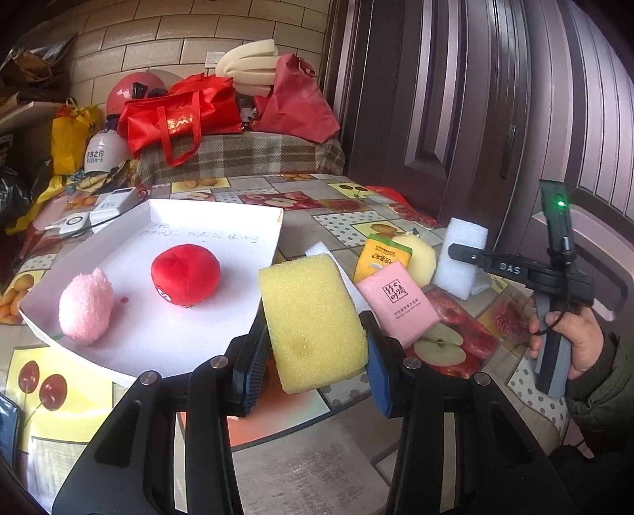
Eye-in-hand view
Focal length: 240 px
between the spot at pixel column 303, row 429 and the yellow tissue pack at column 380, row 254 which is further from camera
The yellow tissue pack at column 380, row 254.
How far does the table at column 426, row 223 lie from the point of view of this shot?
~19.9 in.
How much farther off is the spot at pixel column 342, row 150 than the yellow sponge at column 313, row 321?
~32.5 in.
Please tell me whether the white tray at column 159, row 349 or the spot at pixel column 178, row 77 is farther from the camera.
The spot at pixel column 178, row 77.
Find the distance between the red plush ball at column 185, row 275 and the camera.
~7.4 in.
